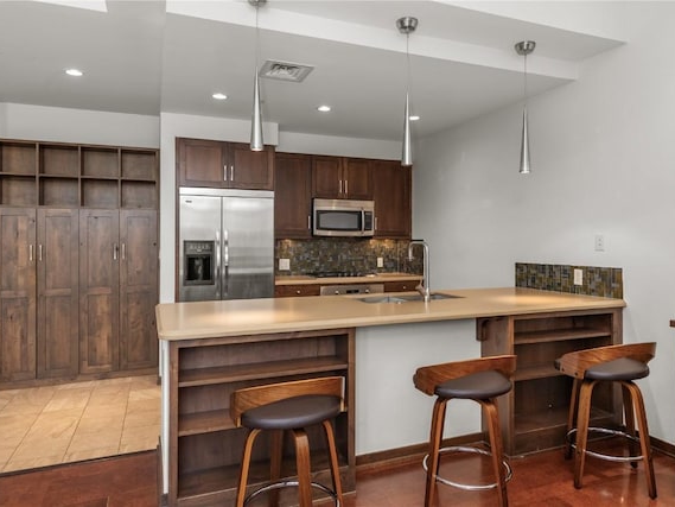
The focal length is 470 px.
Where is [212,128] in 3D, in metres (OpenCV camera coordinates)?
(-1.18, -1.18, 4.52)

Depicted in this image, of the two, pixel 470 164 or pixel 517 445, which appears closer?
pixel 517 445

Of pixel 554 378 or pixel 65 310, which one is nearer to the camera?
pixel 554 378

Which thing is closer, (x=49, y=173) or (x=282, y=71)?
(x=282, y=71)

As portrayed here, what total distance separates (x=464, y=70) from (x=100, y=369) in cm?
416

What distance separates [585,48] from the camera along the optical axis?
3.18m

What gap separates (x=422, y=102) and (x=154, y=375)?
363cm

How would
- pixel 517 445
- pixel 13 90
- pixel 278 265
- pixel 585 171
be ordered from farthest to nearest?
pixel 278 265, pixel 13 90, pixel 585 171, pixel 517 445

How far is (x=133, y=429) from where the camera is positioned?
3.34m

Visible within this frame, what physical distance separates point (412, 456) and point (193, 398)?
1.29 meters

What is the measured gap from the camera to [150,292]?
472cm

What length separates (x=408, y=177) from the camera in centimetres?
570

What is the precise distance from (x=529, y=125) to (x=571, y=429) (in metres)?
2.41

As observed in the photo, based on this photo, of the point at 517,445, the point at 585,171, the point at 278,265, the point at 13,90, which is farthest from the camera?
the point at 278,265

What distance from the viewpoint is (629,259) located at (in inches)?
121

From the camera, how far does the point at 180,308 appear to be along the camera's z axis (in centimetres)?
273

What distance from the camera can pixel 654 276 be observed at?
2920 millimetres

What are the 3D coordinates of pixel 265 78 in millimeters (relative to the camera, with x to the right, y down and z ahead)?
(-525, -1268, 3450)

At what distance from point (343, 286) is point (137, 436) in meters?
2.42

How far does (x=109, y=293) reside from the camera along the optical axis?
4609 millimetres

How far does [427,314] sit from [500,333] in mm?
583

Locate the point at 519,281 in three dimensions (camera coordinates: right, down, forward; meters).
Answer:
(1.56, 0.24, 4.02)

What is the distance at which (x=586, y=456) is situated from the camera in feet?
9.15
